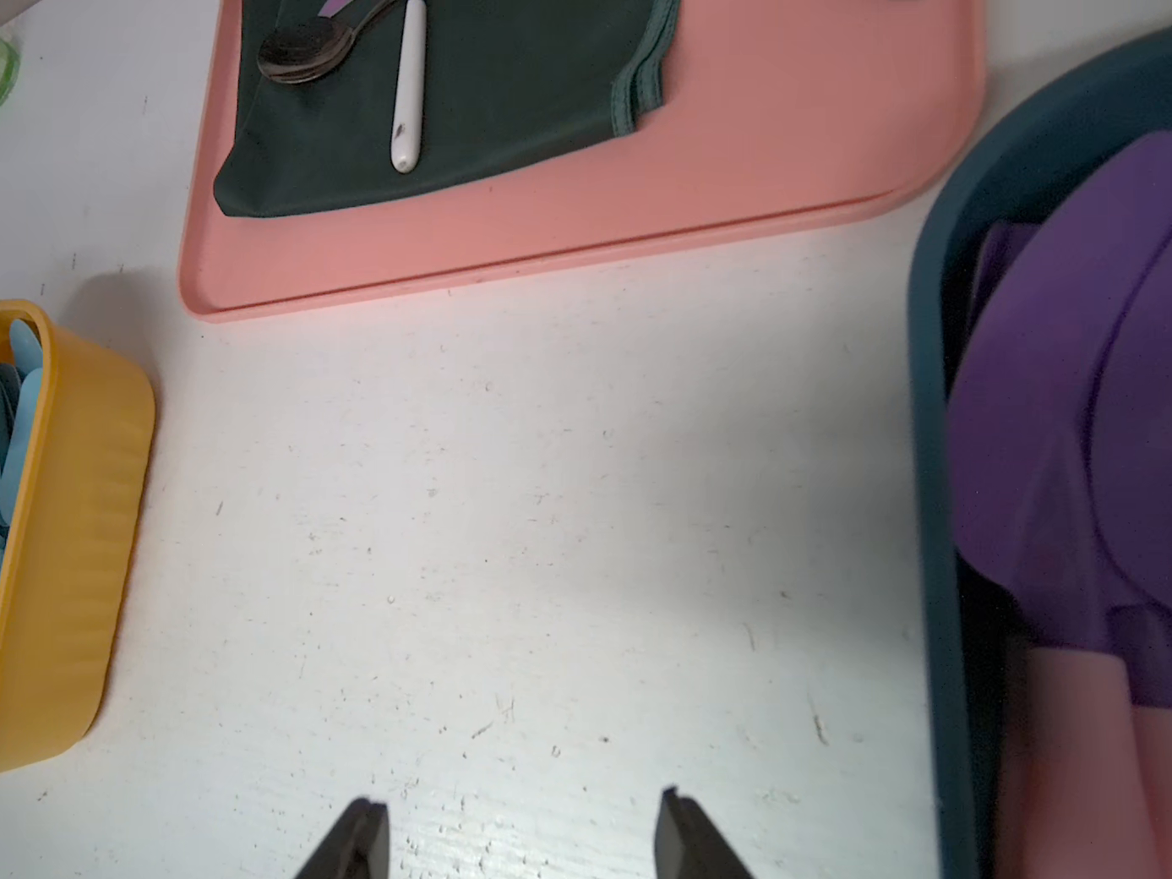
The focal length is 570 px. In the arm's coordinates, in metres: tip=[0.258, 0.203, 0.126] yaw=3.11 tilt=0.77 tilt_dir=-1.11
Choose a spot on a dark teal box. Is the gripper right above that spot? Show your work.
Dark teal box: at (929, 491)
Where the gripper would land: (658, 721)
Error right in the picture ~ 0.072 m
Error up in the picture ~ 0.056 m
Picture right, in the arm's axes = (cos(yaw), sin(yaw)) = (cos(3.11), sin(3.11)) = (-1.000, 0.032)
Picture up, in the arm's axes = (-sin(yaw), cos(yaw)) = (-0.032, -1.000)
Move = error right * picture right + error up * picture up = 0.072 * (-1.000, 0.032) + 0.056 * (-0.032, -1.000) = (-0.074, -0.054) m
Goal = tip + move = (0.258, 0.203) + (-0.074, -0.054) = (0.184, 0.149) m
Distance to move = sqrt((-0.074)**2 + (-0.054)**2) = 0.092 m
Lined up (within 0.02 m)? 0.092 >= 0.02, so no
